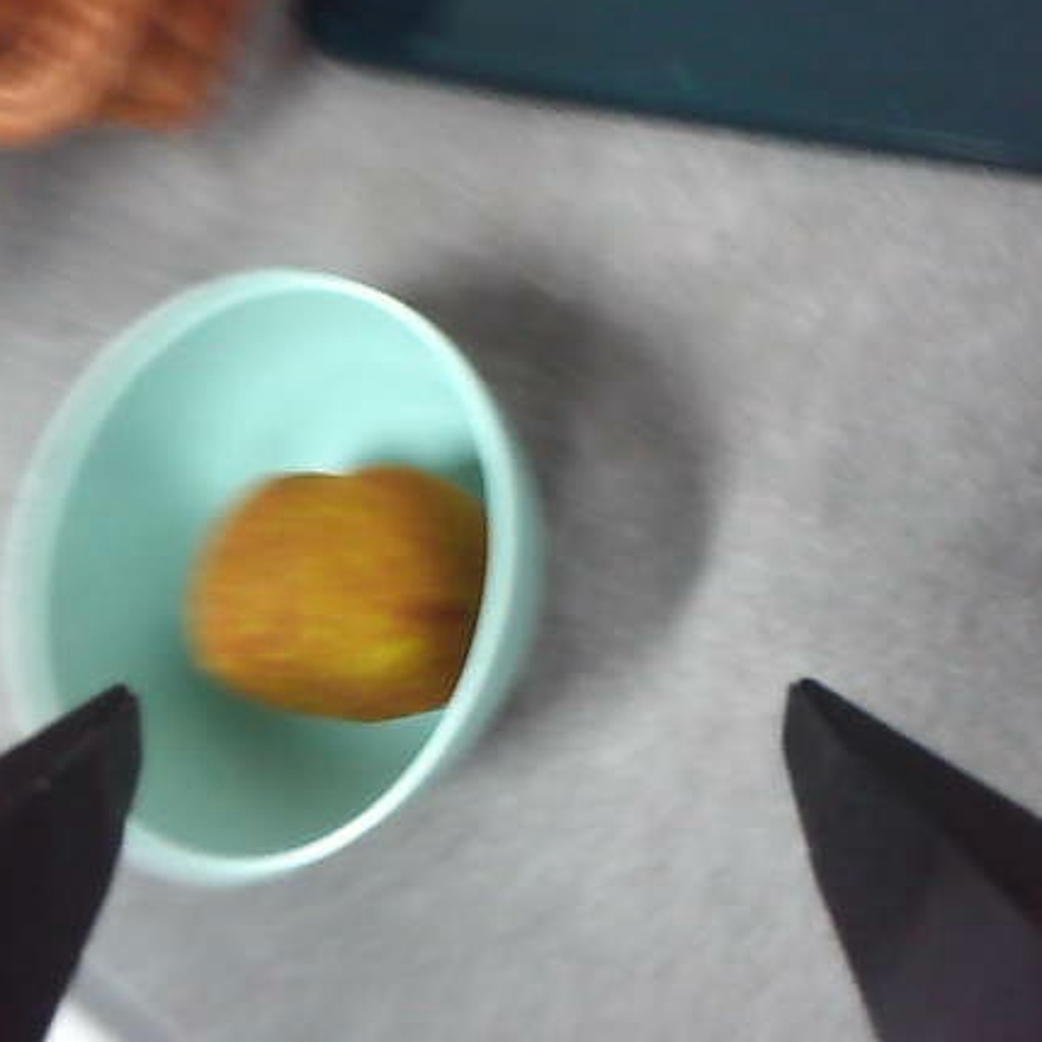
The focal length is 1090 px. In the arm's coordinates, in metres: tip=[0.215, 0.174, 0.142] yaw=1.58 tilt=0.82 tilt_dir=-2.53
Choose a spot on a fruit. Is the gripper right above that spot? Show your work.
Fruit: at (338, 581)
Spot straight below the gripper: (761, 746)
Offset right in the picture ≈ -0.071 m
Offset up in the picture ≈ 0.031 m
Picture right, in the arm's axes = (cos(yaw), sin(yaw)) = (cos(1.58), sin(1.58)) = (-0.009, 1.000)
Picture up, in the arm's axes = (-sin(yaw), cos(yaw)) = (-1.000, -0.009)
Move = offset right × picture right + offset up × picture up = -0.071 × (-0.009, 1.000) + 0.031 × (-1.000, -0.009) = (-0.030, -0.071) m
Goal = tip + move = (0.215, 0.174) + (-0.030, -0.071) = (0.185, 0.103) m
Distance to move = √((-0.030)² + (-0.071)²) = 0.077 m
Lined up (within 0.02 m)? 0.077 ≥ 0.02, so no
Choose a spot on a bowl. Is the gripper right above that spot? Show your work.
Bowl: at (258, 375)
Spot straight below the gripper: (761, 746)
Offset right in the picture ≈ -0.099 m
Offset up in the picture ≈ 0.082 m
Picture right, in the arm's axes = (cos(yaw), sin(yaw)) = (cos(1.58), sin(1.58)) = (-0.009, 1.000)
Picture up, in the arm's axes = (-sin(yaw), cos(yaw)) = (-1.000, -0.009)
Move = offset right × picture right + offset up × picture up = -0.099 × (-0.009, 1.000) + 0.082 × (-1.000, -0.009) = (-0.081, -0.100) m
Goal = tip + move = (0.215, 0.174) + (-0.081, -0.100) = (0.134, 0.074) m
Distance to move = √((-0.081)² + (-0.100)²) = 0.129 m
Lined up (within 0.02 m)? 0.129 ≥ 0.02, so no
